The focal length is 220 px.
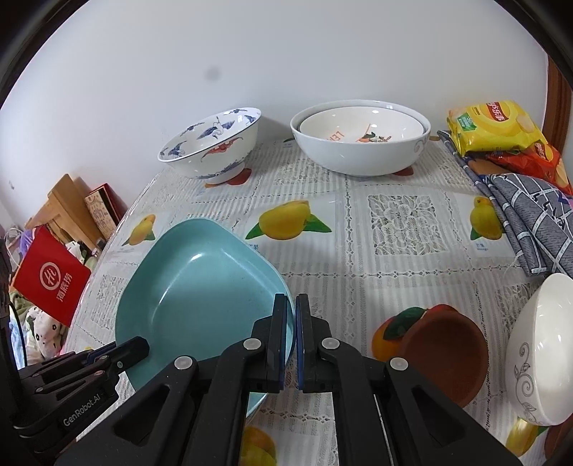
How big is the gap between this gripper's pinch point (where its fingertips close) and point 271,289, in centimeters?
2.0

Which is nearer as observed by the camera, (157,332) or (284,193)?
(157,332)

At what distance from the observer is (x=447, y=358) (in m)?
0.110

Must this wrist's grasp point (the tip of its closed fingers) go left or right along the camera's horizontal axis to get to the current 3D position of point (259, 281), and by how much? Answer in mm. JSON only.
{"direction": "left", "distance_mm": 22}

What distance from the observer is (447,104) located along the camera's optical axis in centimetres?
27.3

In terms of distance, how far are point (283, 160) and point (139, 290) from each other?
0.930 feet

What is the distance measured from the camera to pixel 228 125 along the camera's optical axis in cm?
36.3

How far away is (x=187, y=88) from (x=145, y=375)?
46.8cm

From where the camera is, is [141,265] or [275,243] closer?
[141,265]

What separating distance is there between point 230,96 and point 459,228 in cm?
42.5

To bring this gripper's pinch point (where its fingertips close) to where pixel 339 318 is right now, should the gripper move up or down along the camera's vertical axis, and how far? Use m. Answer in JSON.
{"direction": "down", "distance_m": 0.022}

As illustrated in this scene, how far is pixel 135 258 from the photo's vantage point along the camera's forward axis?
10.34 inches

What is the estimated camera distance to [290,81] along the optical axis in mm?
312

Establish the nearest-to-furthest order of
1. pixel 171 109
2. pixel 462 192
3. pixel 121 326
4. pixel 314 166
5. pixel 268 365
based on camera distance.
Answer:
pixel 268 365 < pixel 121 326 < pixel 462 192 < pixel 314 166 < pixel 171 109

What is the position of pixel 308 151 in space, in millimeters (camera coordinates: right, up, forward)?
(22, 114, 254)

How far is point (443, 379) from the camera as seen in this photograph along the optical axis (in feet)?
0.339

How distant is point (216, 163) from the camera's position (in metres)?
0.276

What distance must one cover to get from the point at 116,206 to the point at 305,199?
693mm

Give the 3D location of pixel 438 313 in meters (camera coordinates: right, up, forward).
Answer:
(0.100, -0.047, 0.120)

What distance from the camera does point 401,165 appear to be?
22.5cm

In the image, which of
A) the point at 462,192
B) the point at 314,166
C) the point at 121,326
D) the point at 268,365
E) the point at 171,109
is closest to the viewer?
the point at 268,365

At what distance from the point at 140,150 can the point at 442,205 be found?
0.636m

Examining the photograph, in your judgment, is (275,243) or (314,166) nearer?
(275,243)

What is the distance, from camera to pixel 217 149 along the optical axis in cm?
25.5

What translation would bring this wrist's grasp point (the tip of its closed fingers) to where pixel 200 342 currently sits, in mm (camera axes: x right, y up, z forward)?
(-63, -30, 3)

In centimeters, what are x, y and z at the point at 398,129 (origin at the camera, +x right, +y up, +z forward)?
(16.9, 18.0, 28.2)

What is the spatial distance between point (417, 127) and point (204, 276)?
0.321 metres
